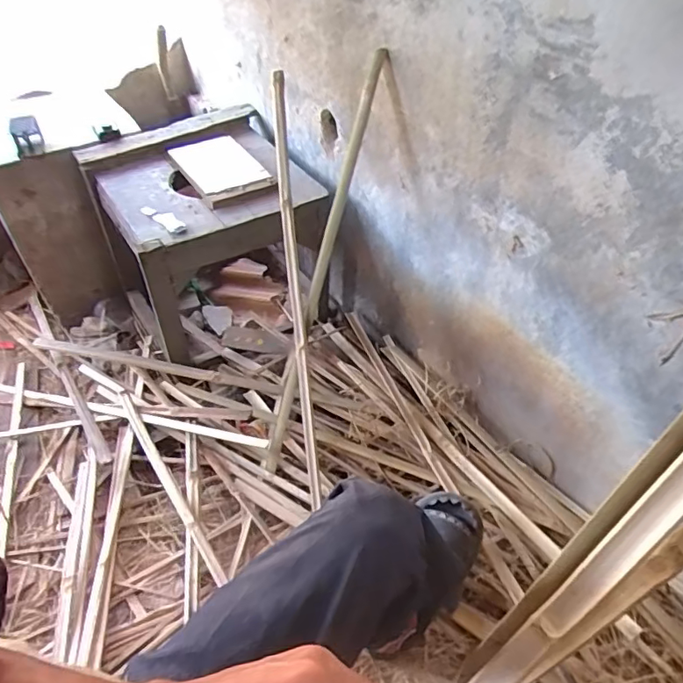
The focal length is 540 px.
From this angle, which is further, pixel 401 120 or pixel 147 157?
pixel 147 157

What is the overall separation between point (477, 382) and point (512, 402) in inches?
3.08

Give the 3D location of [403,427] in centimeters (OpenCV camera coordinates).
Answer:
(12.9, 18.0, 111.7)

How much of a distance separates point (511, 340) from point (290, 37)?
0.72m

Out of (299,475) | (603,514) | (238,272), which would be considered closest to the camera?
(603,514)

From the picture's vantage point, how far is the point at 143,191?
3.572 feet

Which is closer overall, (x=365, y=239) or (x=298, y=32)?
(x=298, y=32)

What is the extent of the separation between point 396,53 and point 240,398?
0.74m

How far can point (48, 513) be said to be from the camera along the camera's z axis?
40.72 inches

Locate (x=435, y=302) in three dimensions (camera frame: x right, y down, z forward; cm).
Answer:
(19.2, -8.0, 109.2)

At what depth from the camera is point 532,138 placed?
0.74 meters

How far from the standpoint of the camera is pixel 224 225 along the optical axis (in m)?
1.06

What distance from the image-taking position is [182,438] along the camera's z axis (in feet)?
3.67

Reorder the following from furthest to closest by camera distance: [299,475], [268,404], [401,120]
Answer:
[268,404], [299,475], [401,120]

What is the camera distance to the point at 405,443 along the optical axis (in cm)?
109.6

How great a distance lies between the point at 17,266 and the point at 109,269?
283 mm

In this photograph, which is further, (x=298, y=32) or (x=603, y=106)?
(x=298, y=32)

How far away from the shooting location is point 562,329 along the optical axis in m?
0.85

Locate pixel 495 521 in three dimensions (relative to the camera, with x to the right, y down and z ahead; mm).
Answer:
(288, 338, 1004)

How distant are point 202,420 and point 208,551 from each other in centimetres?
25.4

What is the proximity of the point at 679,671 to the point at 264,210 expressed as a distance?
1.04 m

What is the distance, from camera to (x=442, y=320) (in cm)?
110.5

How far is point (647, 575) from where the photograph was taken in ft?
1.97
